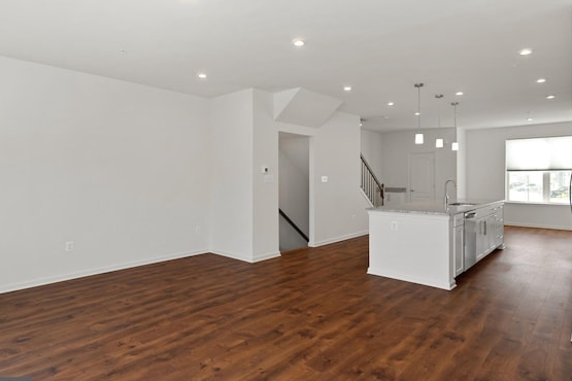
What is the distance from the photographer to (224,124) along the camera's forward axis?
20.6 feet

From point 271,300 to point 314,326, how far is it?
0.85 metres

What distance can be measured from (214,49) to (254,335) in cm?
309

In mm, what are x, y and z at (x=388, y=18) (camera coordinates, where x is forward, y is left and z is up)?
(3188, -947, 1604)

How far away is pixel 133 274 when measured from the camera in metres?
5.13

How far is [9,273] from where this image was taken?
4391 mm

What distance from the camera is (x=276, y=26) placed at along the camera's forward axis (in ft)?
11.1

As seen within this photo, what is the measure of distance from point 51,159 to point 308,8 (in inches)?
154

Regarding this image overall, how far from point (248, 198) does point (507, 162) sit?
8.02m

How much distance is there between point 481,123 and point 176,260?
837 cm

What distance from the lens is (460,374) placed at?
2.50 m

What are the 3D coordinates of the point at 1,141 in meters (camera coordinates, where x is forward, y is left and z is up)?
(4.29, 3.48, 0.60)

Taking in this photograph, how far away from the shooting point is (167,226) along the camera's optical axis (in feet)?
19.6

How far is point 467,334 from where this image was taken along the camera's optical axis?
3144 millimetres

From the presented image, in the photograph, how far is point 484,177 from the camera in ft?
33.4

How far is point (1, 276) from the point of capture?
4.33m

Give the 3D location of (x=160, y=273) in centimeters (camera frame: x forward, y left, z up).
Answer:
(518, 184, -121)

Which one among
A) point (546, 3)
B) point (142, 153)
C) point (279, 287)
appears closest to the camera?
point (546, 3)

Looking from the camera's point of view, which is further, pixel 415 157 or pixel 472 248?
pixel 415 157

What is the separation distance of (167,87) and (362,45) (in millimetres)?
3355

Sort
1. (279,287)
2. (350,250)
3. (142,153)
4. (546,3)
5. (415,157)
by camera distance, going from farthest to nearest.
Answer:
(415,157) > (350,250) > (142,153) > (279,287) > (546,3)

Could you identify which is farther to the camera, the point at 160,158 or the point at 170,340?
the point at 160,158

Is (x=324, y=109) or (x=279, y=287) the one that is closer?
(x=279, y=287)
